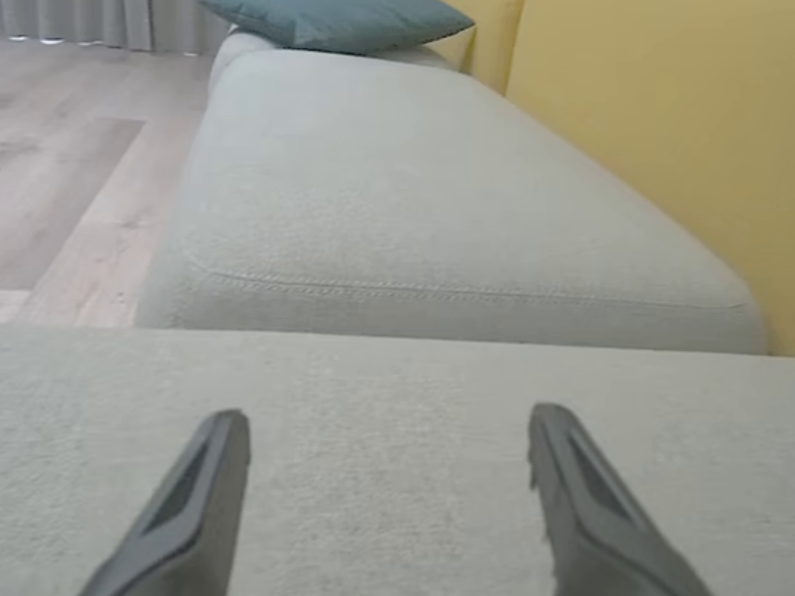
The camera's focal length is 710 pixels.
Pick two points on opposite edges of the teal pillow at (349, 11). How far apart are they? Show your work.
Actual span: about 65.2 cm
Opposite edges: (200, 0), (473, 21)
Apparent span = sqrt((473 - 200)^2 + (21 - 0)^2) = 274 px
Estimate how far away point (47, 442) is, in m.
0.288
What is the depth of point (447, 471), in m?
0.294
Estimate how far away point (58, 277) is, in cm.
121.3
